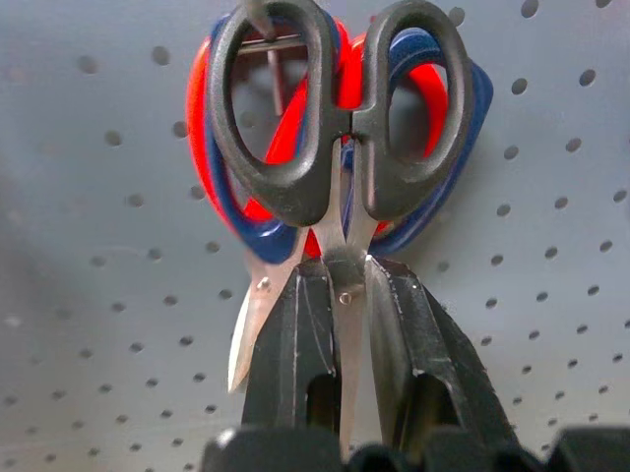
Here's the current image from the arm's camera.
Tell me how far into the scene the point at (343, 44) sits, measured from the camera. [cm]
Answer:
9.7cm.
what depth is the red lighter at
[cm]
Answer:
This image doesn't seem to have a red lighter in it.
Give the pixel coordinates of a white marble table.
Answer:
I don't see the white marble table anywhere in the frame.
